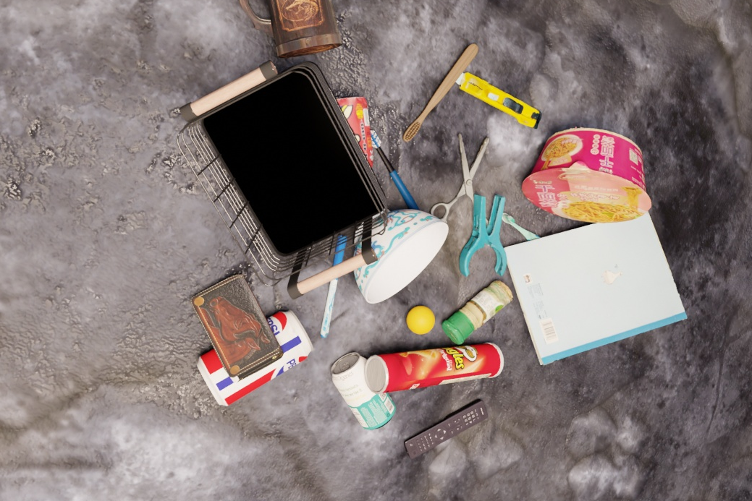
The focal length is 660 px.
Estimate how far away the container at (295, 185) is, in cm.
76.5
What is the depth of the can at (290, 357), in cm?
83.7
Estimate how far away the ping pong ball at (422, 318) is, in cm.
93.9
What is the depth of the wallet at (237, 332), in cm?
80.8
